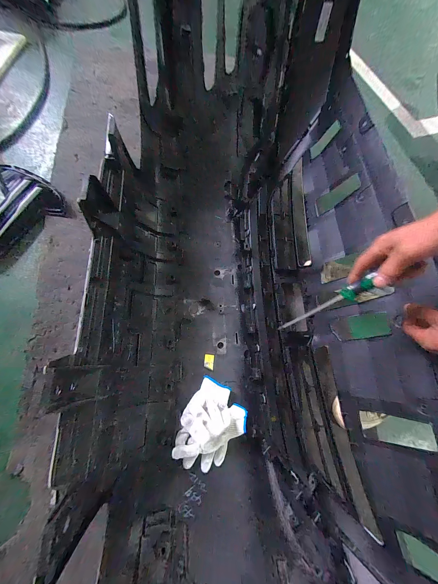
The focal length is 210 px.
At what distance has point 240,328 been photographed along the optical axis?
0.620 m

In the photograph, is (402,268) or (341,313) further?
(341,313)

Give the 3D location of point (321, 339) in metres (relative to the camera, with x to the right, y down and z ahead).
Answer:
(0.287, 0.132, 0.594)

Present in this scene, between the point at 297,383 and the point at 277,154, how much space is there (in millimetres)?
770

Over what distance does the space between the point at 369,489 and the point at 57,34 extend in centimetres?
212.6

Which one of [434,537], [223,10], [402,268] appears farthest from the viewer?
[223,10]

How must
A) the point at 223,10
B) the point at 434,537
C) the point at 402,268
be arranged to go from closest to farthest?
the point at 402,268 < the point at 434,537 < the point at 223,10

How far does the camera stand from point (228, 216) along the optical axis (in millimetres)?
716

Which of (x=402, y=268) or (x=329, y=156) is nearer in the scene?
(x=402, y=268)

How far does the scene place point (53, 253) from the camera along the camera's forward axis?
0.651 metres

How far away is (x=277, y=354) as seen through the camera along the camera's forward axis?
59.9cm

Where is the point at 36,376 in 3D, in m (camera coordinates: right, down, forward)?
(-0.471, 0.218, 0.548)

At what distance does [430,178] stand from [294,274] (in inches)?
39.88

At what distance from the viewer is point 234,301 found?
64.5 cm

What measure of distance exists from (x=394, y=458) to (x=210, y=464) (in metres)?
0.382

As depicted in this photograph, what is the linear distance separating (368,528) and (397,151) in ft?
4.341

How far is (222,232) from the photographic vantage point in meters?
0.712

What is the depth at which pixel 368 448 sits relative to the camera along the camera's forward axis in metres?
0.463

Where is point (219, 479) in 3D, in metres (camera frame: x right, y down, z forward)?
(0.002, 0.428, 0.483)

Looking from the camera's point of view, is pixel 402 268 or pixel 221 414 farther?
pixel 221 414

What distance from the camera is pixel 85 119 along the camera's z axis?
2.835 ft

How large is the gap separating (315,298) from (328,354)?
0.163 metres

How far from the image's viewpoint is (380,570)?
1.376ft
